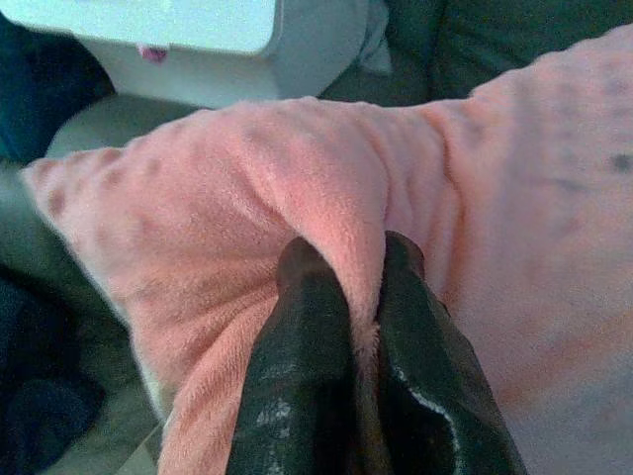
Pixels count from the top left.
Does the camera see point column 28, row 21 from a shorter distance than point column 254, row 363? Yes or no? No
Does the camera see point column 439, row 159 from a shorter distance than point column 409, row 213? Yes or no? No
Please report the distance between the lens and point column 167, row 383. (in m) About 0.103 m
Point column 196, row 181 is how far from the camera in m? About 0.115 m
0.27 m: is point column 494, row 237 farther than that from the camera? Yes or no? No
